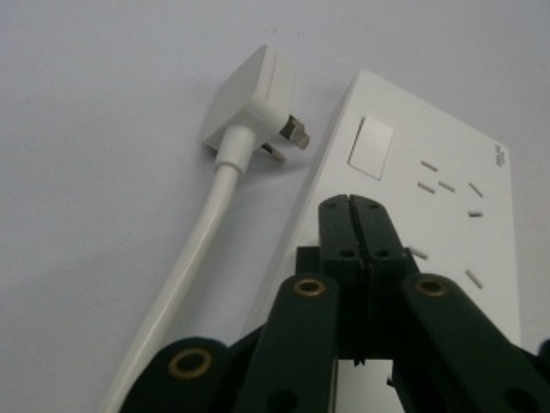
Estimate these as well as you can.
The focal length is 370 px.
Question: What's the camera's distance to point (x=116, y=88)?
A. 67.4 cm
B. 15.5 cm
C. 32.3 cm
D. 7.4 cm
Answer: B.

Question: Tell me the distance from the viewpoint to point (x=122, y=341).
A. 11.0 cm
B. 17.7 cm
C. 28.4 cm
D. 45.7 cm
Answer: A.

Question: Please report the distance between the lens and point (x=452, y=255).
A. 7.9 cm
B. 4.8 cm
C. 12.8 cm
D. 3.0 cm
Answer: C.

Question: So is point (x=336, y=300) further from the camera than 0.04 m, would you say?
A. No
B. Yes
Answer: B.

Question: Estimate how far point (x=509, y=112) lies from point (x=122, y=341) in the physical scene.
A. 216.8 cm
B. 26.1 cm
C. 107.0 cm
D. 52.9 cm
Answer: B.

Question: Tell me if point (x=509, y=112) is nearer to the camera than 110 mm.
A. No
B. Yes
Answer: A.

